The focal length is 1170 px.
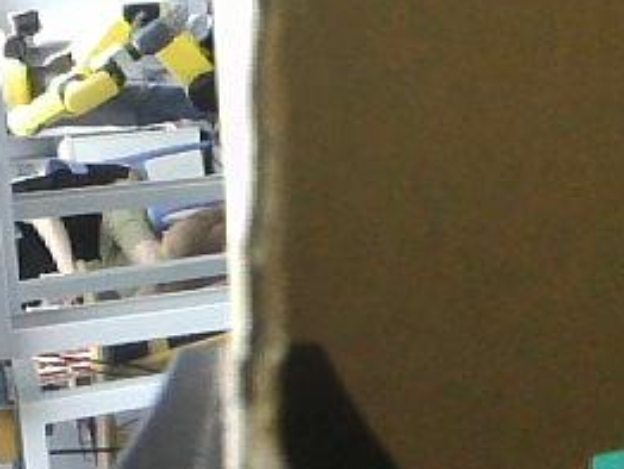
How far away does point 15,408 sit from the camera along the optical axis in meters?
2.079

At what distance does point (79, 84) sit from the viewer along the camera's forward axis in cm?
337.2

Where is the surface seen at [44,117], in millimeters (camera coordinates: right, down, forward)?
(-786, -341, 3403)

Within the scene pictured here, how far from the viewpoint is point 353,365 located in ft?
0.540

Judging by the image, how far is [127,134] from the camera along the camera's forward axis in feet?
11.616

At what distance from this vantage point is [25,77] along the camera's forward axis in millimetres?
3455

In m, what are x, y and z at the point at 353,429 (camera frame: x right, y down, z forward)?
(0.003, 0.016, 0.099)

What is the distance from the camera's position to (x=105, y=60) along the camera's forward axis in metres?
3.360

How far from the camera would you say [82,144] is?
351.3 cm

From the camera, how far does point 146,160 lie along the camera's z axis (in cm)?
360.5

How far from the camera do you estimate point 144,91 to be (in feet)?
11.324
